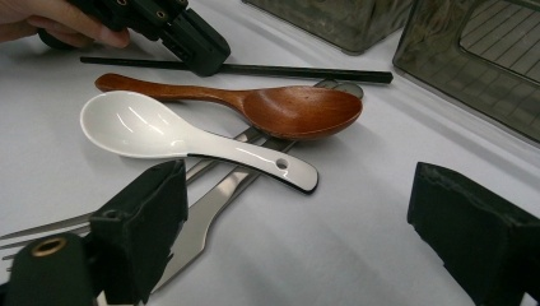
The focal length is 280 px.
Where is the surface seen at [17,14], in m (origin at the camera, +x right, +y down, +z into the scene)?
(-0.168, -0.092, 0.183)

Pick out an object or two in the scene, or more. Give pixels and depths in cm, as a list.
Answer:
- white ceramic spoon [140,128]: 15.8 cm
- black chopstick [299,72]: 19.5 cm
- brown wooden spoon [287,107]: 15.3 cm

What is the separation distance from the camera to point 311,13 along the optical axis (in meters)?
0.221

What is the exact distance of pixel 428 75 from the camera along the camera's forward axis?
0.598 ft

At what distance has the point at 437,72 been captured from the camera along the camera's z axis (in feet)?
0.577

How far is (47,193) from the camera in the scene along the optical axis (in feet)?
0.487

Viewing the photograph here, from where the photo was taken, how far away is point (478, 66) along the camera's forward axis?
156mm

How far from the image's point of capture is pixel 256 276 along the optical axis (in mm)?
118

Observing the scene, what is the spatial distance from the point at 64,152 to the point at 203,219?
0.104 m

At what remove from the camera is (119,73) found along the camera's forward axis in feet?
0.702

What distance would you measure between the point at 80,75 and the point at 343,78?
0.655 ft

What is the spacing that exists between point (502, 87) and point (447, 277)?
0.110 m

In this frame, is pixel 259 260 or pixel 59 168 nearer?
pixel 259 260

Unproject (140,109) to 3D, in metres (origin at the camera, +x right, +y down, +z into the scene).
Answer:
(-0.077, -0.026, 0.164)

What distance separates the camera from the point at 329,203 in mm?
139

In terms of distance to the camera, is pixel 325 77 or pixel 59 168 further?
pixel 325 77

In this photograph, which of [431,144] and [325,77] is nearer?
[431,144]
